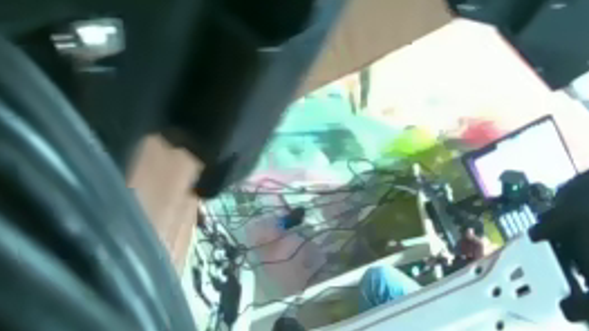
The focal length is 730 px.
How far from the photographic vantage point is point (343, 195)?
104.81 inches

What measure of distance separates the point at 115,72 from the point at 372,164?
251.2cm

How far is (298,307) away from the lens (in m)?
2.435

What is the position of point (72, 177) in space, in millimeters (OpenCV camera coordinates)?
(-19, 1, 61)

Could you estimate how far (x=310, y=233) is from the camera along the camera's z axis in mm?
2678

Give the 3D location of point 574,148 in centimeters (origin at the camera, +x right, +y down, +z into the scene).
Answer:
(89.8, -6.0, 243.0)

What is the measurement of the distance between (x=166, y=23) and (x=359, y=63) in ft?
2.770

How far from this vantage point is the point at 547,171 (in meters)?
2.443

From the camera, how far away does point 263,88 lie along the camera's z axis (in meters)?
0.115

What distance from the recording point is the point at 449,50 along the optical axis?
2370 mm

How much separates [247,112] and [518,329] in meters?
0.332

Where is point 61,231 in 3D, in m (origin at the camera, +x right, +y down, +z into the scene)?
(-0.020, 0.006, 0.060)

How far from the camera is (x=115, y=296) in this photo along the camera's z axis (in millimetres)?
63

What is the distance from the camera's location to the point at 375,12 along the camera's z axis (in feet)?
2.914

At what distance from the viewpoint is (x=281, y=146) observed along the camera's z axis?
260.5cm

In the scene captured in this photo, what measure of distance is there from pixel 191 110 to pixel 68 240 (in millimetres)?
67

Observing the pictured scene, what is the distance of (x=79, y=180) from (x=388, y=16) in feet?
2.824
